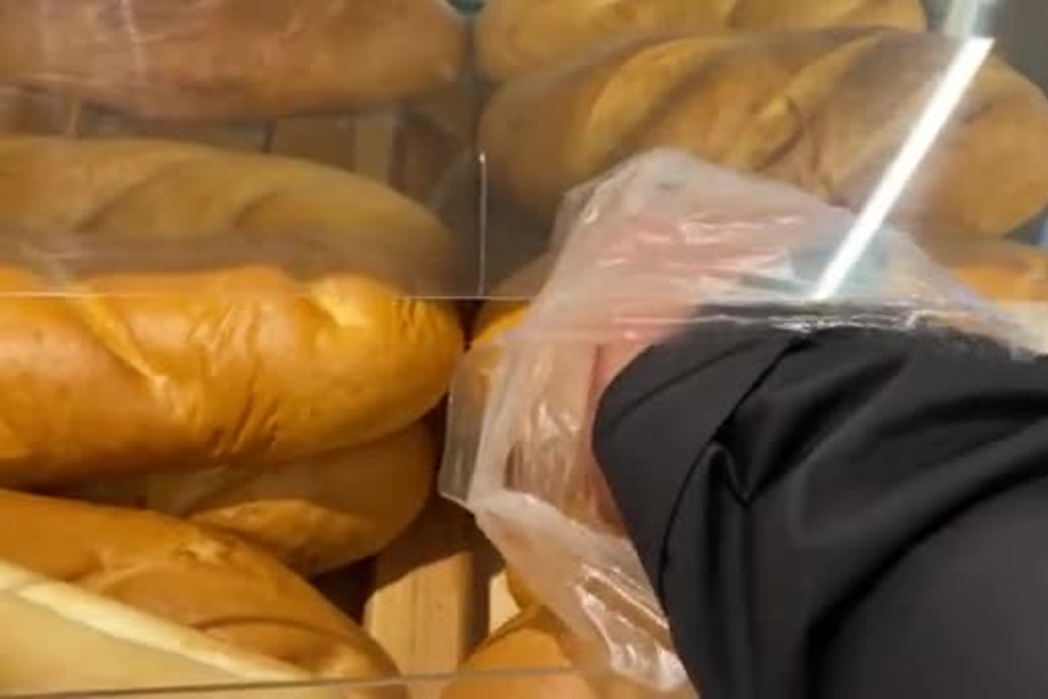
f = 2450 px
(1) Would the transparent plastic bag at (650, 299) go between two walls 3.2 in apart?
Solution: no
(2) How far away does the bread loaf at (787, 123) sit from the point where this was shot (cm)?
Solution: 103.8 cm
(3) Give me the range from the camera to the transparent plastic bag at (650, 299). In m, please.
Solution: 0.955 m
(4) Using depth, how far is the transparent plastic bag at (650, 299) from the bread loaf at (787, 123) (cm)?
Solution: 12.7 cm
